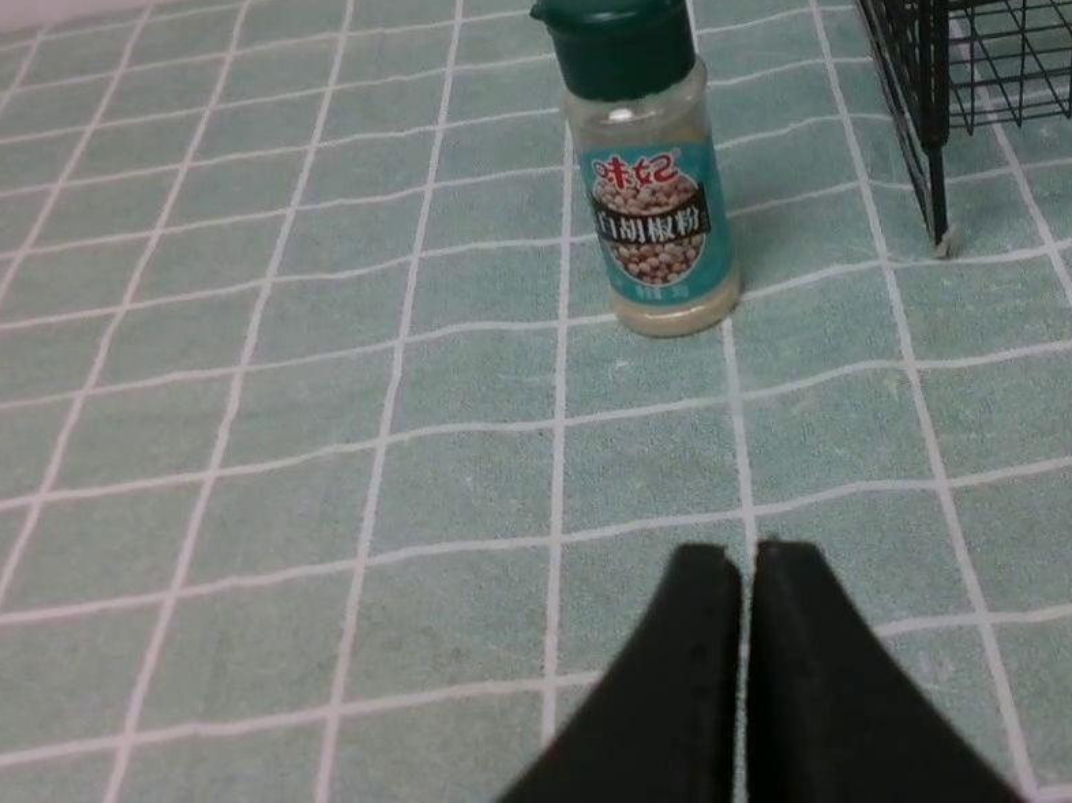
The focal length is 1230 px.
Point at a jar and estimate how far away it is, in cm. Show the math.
Pixel: (644, 141)
Edge pixels: (580, 160), (710, 124)
Apparent size = √((710 - 580)² + (160 - 124)²) = 135 px
Physical size ≈ 3.4 cm
Distance = focal length · physical size / apparent size = 1230 · 3.4 / 135 = 31.0 cm
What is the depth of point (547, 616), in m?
0.282
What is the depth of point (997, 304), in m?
0.341
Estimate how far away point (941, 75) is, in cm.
32.3
